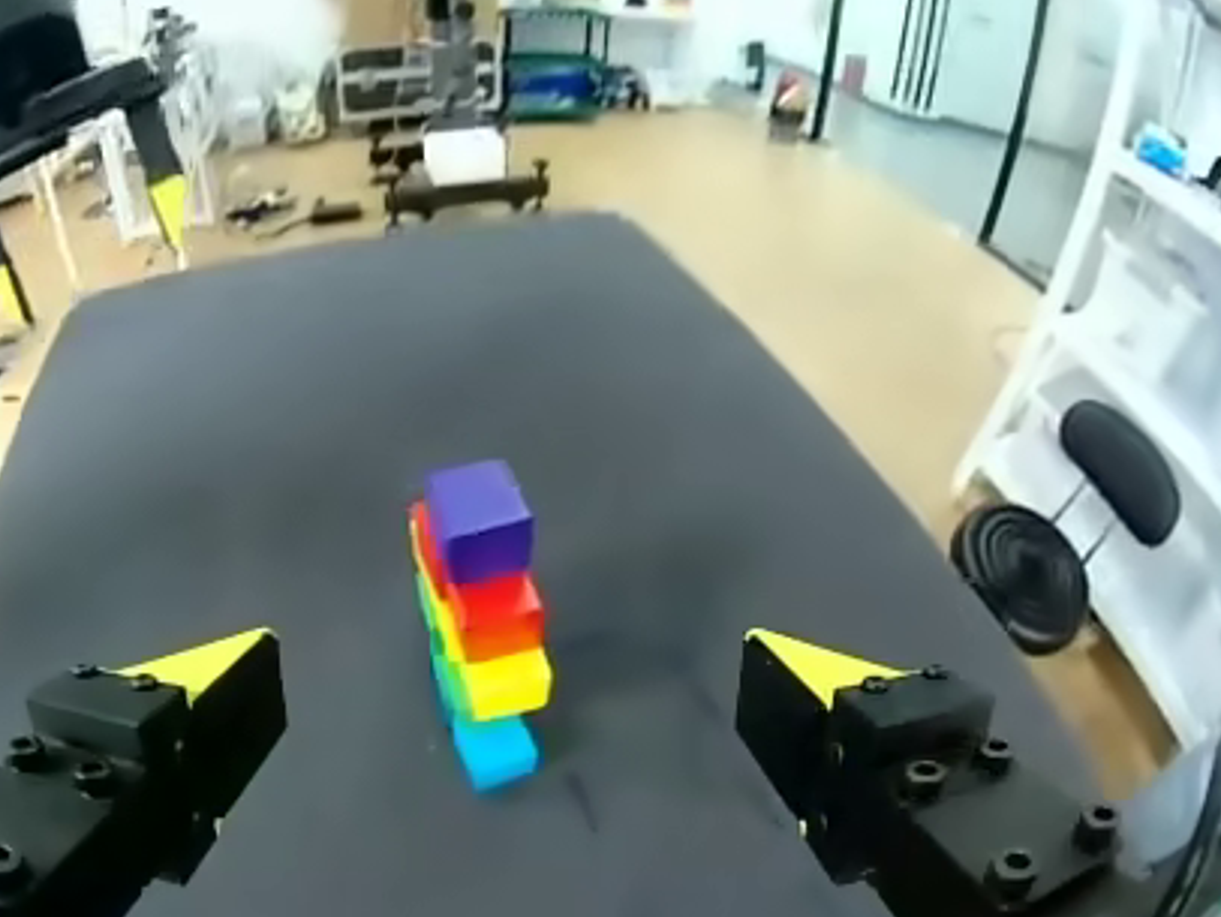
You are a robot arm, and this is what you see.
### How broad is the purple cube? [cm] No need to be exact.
3

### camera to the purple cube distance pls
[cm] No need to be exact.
21

